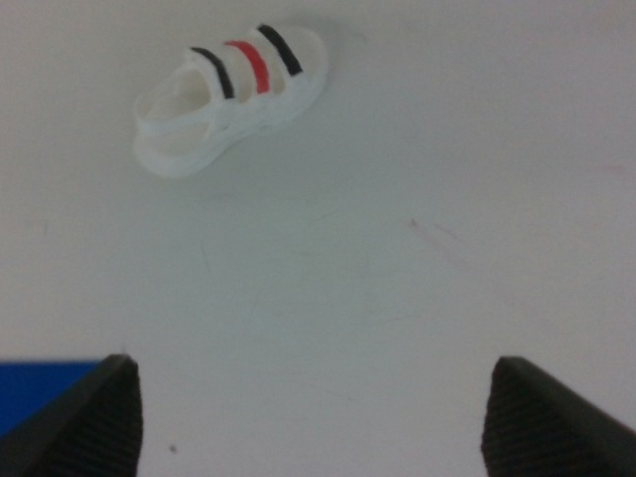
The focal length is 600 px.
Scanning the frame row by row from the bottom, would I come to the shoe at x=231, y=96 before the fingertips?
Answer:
No.
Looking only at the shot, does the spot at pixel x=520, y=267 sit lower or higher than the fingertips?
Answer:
Higher.
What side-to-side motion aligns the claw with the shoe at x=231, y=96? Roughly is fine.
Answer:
Left by 4 centimetres.
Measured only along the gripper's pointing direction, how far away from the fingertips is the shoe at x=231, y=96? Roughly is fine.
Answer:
24 centimetres.
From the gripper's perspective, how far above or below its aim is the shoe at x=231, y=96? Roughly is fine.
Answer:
Up by 3 centimetres.
